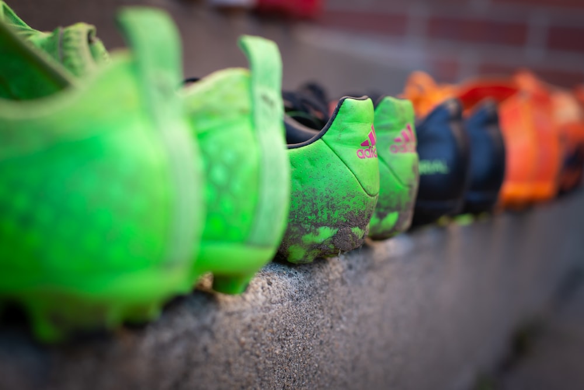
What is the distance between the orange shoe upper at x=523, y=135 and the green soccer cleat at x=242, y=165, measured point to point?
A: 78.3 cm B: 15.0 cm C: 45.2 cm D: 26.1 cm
C
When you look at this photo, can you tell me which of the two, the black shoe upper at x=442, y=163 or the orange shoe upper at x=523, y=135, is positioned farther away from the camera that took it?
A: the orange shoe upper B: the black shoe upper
A
